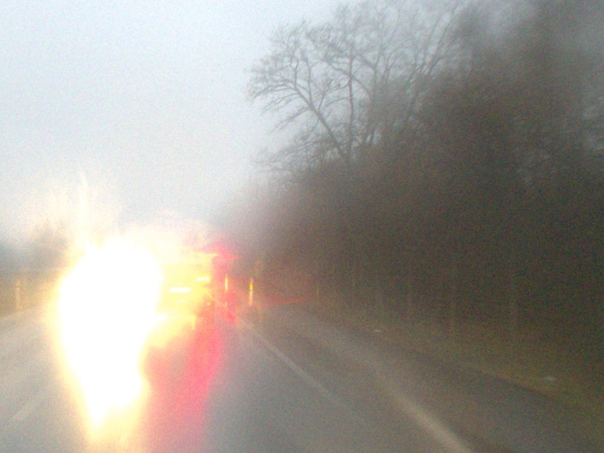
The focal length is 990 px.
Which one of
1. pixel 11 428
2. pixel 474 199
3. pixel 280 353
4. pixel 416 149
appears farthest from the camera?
pixel 416 149

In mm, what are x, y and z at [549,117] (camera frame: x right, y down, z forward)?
(4447, -1868, 18586)

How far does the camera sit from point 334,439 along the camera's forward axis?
8856 mm

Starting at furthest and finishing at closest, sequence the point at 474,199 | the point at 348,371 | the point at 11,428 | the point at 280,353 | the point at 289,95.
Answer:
1. the point at 289,95
2. the point at 474,199
3. the point at 280,353
4. the point at 348,371
5. the point at 11,428

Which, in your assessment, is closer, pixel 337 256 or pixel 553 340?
pixel 553 340

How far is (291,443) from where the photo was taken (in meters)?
8.42

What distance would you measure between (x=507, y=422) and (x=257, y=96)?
1167 inches

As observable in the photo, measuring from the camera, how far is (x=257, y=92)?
1568 inches

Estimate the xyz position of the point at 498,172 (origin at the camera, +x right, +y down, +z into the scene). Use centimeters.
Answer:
(400, -106, 2090)

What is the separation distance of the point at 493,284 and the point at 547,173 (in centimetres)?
764

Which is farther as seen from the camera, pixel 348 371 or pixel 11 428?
pixel 348 371

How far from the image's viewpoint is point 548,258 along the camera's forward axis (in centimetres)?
2073

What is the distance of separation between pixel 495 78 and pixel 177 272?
864 centimetres

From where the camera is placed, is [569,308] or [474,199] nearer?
[569,308]

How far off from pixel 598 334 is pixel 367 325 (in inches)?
369

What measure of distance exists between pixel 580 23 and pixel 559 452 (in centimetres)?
1194

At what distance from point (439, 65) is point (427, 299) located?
28.1 feet

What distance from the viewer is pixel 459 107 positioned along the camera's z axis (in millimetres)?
22862

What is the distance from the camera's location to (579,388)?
1476cm

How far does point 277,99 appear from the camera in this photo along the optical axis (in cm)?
4057

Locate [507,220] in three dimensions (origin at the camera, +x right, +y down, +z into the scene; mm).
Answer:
(4780, -130, 23898)

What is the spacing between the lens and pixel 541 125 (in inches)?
731

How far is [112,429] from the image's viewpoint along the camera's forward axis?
902cm
